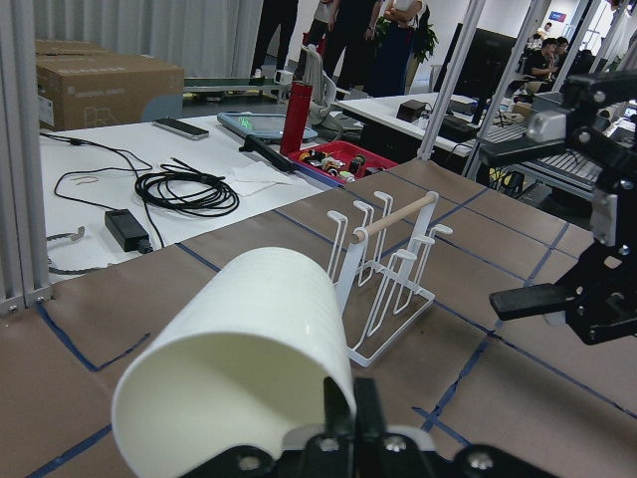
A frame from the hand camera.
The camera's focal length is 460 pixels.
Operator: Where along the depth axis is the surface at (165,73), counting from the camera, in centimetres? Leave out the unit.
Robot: 304.3
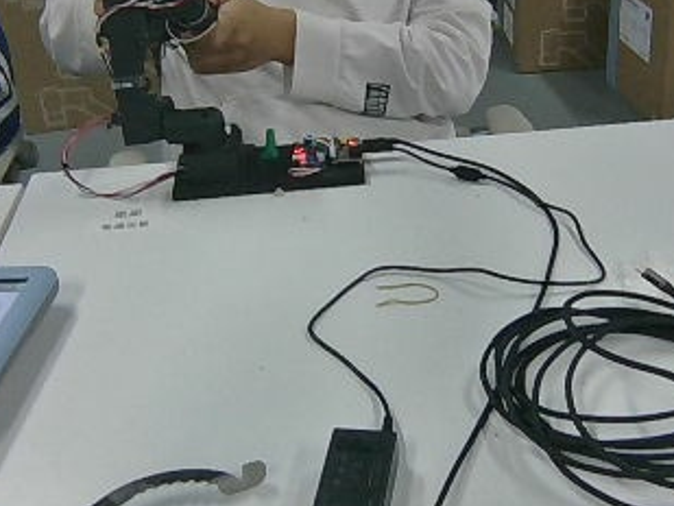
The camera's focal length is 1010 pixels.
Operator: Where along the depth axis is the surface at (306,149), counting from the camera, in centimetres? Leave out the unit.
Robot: 106.3
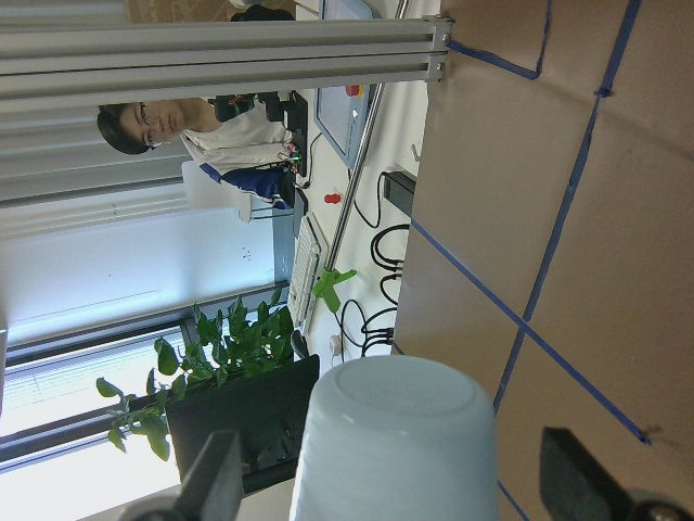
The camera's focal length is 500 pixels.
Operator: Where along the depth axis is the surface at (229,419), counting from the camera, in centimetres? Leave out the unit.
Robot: 103.3
